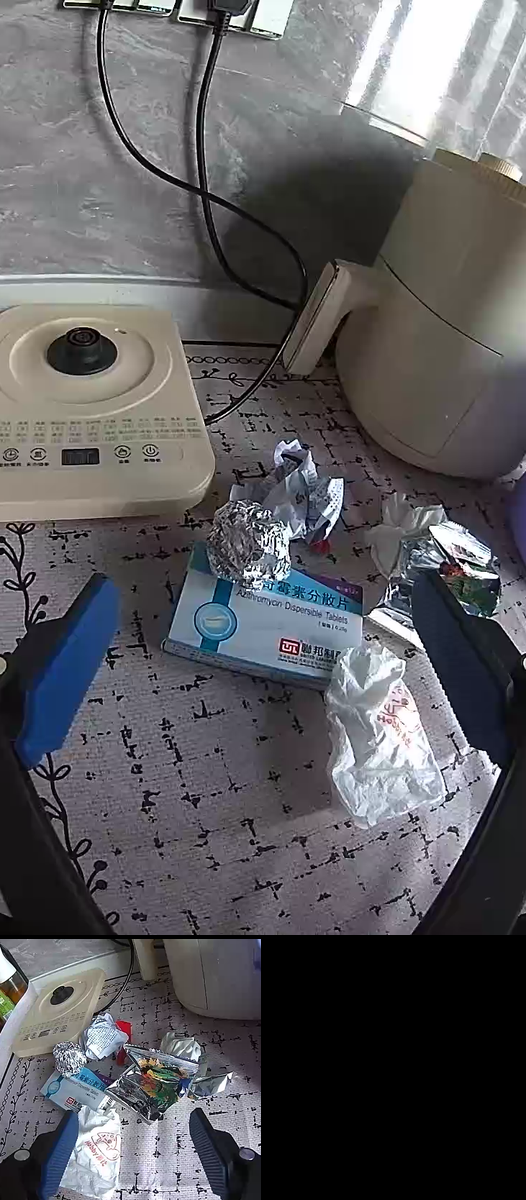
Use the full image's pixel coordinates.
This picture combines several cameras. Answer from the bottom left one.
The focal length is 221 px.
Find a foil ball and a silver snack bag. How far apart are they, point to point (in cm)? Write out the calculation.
Foil ball: at (69, 1058), depth ≈ 27.6 cm
Silver snack bag: at (150, 1086), depth ≈ 22.2 cm
Gap in the image plane ≈ 10.3 cm
Depth gap = 27.6 - 22.2 = 5.4 cm
Total distance = √(gap in the image plane² + depth gap²) = √(10.3² + 5.4²) = 11.6 cm
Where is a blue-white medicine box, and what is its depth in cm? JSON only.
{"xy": [75, 1089], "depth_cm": 27.7}
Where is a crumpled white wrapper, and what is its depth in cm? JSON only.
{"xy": [95, 1153], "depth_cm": 21.9}
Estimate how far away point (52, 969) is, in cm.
49.6
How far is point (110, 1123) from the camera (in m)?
0.231
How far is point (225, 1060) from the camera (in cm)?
26.0
